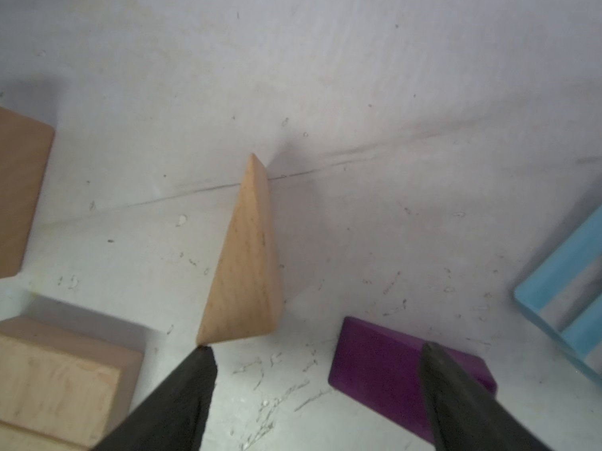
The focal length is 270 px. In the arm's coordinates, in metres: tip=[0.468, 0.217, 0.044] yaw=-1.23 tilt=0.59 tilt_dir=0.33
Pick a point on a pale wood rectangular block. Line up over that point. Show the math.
Pale wood rectangular block: at (48, 380)
Where the gripper would land: (315, 336)
Offset right in the picture ≈ -0.104 m
Offset up in the picture ≈ -0.011 m
Picture right, in the arm's axes = (cos(yaw), sin(yaw)) = (cos(-1.23), sin(-1.23)) = (0.334, -0.942)
Picture up, in the arm's axes = (-sin(yaw), cos(yaw)) = (0.942, 0.334)
Move = offset right · picture right + offset up · picture up = -0.104 · (0.334, -0.942) + (-0.011) · (0.942, 0.334) = (-0.045, 0.094) m
Goal = tip + move = (0.468, 0.217) + (-0.045, 0.094) = (0.423, 0.311) m
Length of the move = √((-0.045)² + 0.094²) = 0.104 m
Lined up before moving (within 0.02 m)? 0.104 ≥ 0.02, so no
